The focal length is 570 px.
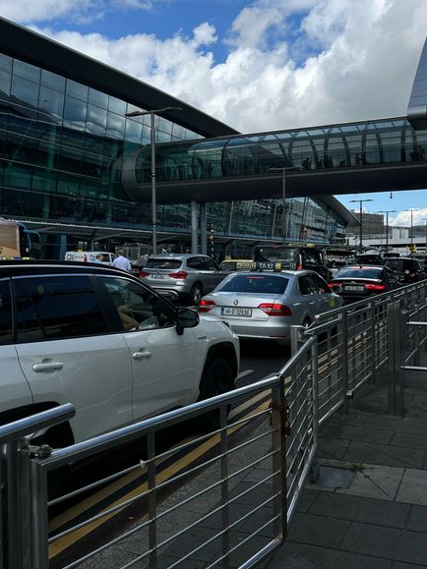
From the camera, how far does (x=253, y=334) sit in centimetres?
1017

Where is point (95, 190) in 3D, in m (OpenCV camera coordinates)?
(-9.44, -7.59, 46.03)

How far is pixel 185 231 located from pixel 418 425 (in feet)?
163

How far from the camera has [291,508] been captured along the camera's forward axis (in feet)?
11.2

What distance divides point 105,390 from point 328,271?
23.4 metres

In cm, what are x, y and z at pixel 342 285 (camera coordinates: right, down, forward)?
(419, 3, 1865)

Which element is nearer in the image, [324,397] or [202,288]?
[324,397]

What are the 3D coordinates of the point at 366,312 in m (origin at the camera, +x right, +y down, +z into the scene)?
(1.88, 0.35, 7.09)

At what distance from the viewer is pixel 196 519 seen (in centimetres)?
257

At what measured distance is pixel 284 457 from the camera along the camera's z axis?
10.4 feet

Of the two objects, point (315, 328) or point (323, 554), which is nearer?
point (323, 554)

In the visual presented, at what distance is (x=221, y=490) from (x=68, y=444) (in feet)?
5.50

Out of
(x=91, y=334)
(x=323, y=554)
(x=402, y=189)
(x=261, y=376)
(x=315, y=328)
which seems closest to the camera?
(x=323, y=554)

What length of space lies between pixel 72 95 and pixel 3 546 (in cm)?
4491

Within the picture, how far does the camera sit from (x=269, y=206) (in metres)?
72.2

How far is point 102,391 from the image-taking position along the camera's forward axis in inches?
167

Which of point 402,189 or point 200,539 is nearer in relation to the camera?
point 200,539

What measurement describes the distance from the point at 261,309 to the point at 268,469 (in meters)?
7.05

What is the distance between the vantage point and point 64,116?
138 ft

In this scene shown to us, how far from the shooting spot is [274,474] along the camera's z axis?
313cm

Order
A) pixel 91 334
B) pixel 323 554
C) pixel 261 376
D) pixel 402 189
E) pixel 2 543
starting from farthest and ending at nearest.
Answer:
pixel 402 189 → pixel 261 376 → pixel 91 334 → pixel 323 554 → pixel 2 543

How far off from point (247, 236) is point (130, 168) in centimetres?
2279

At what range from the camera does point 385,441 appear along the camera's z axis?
214 inches
